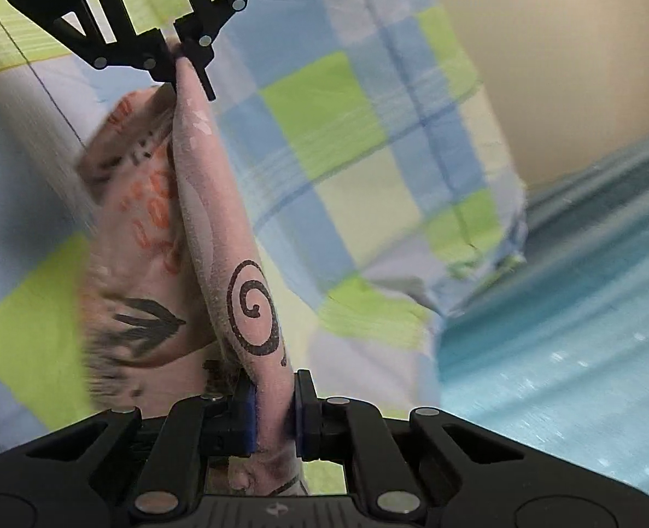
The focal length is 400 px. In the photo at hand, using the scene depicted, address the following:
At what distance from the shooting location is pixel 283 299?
0.567 metres

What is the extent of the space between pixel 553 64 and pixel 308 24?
0.684 meters

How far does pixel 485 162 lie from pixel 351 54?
305 mm

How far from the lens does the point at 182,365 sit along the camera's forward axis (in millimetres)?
148

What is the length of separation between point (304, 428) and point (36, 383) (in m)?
0.193

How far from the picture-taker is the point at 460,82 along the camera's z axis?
62.2cm

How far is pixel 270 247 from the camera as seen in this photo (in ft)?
1.951

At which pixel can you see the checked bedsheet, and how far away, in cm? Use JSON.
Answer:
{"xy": [337, 139], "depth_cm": 63.0}

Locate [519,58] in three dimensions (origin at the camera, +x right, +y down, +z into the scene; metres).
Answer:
(0.481, -0.495, 0.818)

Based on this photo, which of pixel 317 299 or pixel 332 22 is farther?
pixel 317 299

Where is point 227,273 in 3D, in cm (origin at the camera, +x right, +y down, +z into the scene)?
(-3.1, 0.3, 12.8)

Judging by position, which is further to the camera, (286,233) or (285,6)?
(286,233)

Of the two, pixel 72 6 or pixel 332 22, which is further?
pixel 332 22

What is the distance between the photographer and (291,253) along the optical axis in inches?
25.76

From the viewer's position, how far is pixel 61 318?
0.222 meters

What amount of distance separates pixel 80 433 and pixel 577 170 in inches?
47.29

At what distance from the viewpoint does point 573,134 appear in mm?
909

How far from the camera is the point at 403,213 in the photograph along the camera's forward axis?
0.703 meters
